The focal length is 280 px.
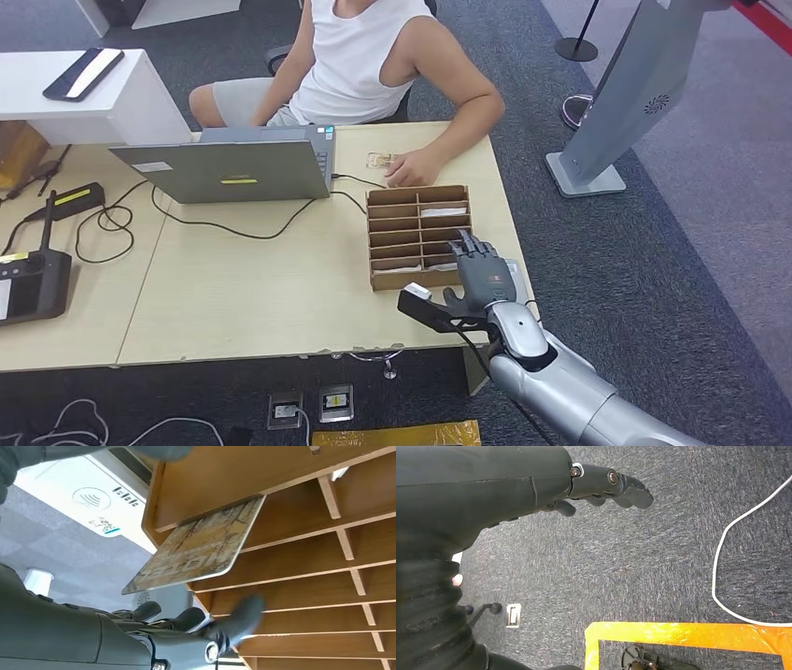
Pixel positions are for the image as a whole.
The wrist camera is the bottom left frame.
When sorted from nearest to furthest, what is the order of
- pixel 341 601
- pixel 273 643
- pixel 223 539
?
pixel 223 539
pixel 341 601
pixel 273 643

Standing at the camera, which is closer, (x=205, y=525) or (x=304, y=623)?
(x=205, y=525)

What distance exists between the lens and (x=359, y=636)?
18.2 centimetres

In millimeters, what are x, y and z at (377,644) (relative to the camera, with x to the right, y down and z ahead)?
(106, 51, 168)

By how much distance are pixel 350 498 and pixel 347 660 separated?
0.131 meters

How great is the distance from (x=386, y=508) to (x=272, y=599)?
8.3 cm

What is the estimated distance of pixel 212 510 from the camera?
0.144m

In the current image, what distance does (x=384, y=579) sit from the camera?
148mm

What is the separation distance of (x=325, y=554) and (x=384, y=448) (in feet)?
0.192

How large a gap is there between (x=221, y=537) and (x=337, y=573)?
88 mm

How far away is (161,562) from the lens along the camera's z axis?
12.3cm

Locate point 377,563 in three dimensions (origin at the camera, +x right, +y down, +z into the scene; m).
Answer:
(0.083, 0.003, 0.131)

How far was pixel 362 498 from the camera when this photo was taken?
0.411 ft

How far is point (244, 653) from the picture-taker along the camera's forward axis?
0.222 meters

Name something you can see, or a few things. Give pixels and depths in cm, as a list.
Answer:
- room key card [195, 546]: 11.8 cm

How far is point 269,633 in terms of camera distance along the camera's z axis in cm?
19.4

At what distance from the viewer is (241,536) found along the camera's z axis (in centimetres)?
10.3

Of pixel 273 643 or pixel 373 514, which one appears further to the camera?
pixel 273 643
